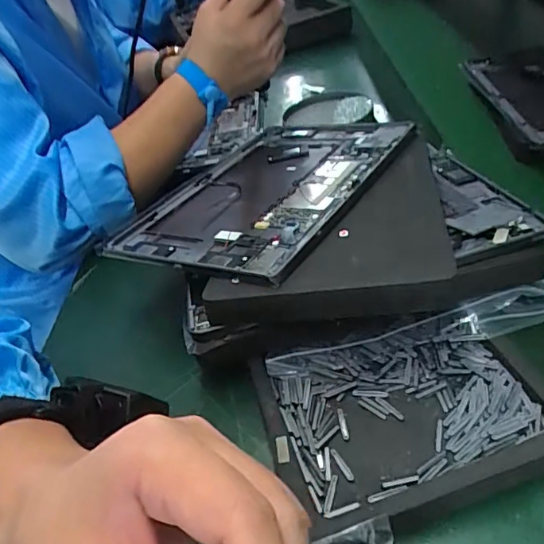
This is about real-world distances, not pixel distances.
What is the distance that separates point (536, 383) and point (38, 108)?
475 millimetres

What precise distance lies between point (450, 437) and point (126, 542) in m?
0.193

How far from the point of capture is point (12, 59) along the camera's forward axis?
49.9 centimetres

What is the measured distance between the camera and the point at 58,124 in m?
0.531

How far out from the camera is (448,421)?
0.947ft

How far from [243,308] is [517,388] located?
0.543 feet

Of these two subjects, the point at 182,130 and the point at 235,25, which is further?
the point at 182,130

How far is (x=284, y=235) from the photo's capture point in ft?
1.185

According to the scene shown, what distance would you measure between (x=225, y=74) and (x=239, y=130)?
0.371 feet

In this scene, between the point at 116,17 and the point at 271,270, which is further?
the point at 116,17

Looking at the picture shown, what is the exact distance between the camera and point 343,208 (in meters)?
0.377

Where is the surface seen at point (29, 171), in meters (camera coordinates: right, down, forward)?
(-0.220, -0.091, 0.463)

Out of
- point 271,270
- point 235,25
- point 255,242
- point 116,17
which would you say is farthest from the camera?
point 116,17

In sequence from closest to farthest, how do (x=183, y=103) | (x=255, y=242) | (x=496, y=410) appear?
(x=496, y=410) < (x=255, y=242) < (x=183, y=103)

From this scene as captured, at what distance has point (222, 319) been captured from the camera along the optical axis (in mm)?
327

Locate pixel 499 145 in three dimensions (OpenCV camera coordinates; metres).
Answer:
(0.222, -0.123, 0.501)

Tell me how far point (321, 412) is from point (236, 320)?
7.7 cm

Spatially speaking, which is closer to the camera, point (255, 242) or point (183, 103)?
point (255, 242)

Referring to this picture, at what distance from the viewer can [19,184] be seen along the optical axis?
46.5 cm

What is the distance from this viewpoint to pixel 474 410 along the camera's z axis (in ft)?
0.940

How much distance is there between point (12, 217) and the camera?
0.472m

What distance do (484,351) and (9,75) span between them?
0.483m

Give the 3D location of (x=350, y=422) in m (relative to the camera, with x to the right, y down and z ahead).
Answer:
(0.046, 0.089, 0.302)
